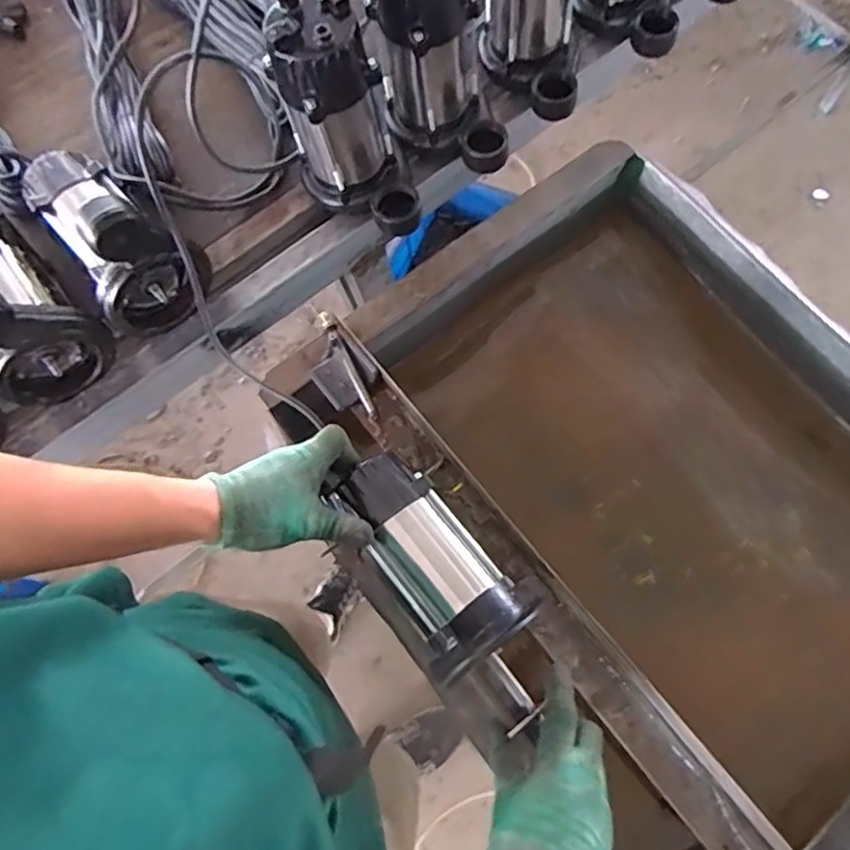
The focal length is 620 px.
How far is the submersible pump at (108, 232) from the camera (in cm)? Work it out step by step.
Endpoints: (52, 151), (171, 329)
Real size ≈ 22.7 cm
Size in pixels = sqrt((171 - 52)^2 + (329 - 151)^2) = 214 px
Distance from the camera = focal length * real size / size in pixels = 620 * 22.7 / 214 = 65.8 cm
